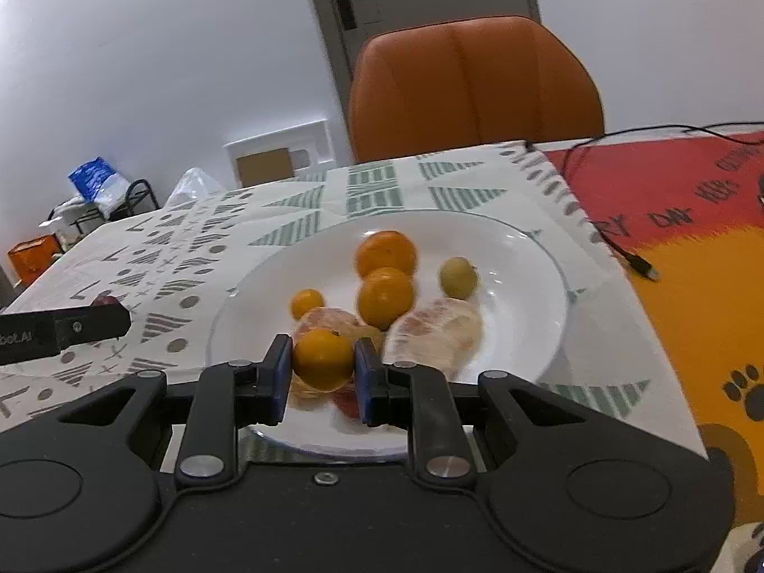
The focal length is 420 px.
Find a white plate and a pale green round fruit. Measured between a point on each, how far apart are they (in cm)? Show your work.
White plate: pixel (528, 267), depth ≈ 22.8 cm
Pale green round fruit: pixel (458, 277), depth ≈ 24.9 cm
Offset in the image plane ≈ 3.9 cm
Depth offset = 24.9 - 22.8 = 2.1 cm
Distance = sqrt(offset in the image plane^2 + depth offset^2) = sqrt(3.9^2 + 2.1^2) = 4.4 cm
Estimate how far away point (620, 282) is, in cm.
20.9
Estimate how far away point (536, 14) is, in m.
1.340
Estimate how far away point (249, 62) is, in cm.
160.0
